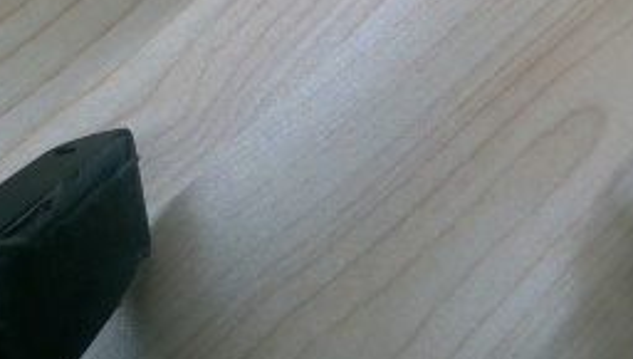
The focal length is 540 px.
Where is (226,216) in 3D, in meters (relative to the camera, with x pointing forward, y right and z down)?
(0.100, -0.016, 0.007)

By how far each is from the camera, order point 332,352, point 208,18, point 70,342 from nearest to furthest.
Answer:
point 70,342
point 332,352
point 208,18

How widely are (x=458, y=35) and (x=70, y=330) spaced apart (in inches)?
3.43

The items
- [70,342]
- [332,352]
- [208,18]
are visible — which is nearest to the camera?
[70,342]

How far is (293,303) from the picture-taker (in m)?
0.09

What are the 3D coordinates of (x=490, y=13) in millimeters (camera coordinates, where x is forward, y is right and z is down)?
(111, 37, -36)

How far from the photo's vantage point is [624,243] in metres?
0.09

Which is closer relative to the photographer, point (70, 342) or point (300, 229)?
point (70, 342)

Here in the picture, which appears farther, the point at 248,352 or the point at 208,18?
the point at 208,18

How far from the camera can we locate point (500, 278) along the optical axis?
0.302 feet

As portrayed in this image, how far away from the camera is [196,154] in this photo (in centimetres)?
10.5

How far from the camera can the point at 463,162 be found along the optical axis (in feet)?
0.33

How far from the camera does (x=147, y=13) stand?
0.12 meters

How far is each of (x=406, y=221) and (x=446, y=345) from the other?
0.073 feet

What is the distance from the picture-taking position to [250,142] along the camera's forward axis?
105 mm

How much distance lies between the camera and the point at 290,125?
0.347 ft

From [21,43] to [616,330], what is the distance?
12.9cm

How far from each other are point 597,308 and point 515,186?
0.99 inches

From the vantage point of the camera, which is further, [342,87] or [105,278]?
[342,87]

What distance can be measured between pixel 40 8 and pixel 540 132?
0.11 metres

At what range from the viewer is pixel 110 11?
0.12 meters

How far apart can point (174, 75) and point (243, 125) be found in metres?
0.02

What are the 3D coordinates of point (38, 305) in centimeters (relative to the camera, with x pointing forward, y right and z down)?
(6.5, -3.2, 1.4)
